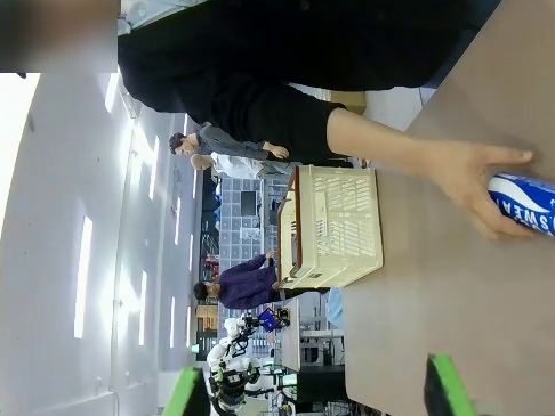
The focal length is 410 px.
Operator: How far is the spot at pixel <75, 124> from me, looking through this camera (meters)? Number only.
Robot: 3.21
Operator: how far apart the can at <536, 209> and the spot at pixel <75, 124>
Report lengths in meters. Number only.
Robot: 3.55
Operator: Does the can at <536, 209> lie farther from the camera than the spot at pixel <112, 324>? Yes or no?
Robot: no
Operator: Depth estimate for the spot at pixel <134, 348>, please. Report lengths in meters. Number only.
Robot: 4.35
Operator: Estimate, in the real 3D scene, the distance from the spot at pixel <459, 347> to the spot at pixel <112, 324>. Report lengths in meters. Number only.
Robot: 3.89
Operator: In three-dimensional space, how far apart are the spot at pixel <371, 169> and the spot at pixel <183, 193> (meters)? Number only.
Robot: 5.19
Operator: What's the distance between the spot at pixel <134, 348> and the spot at pixel <428, 303> (meters)? Number only.
Robot: 4.38
Operator: Depth reading at the spot at pixel <371, 169> (meters)? Number only.
Robot: 1.00
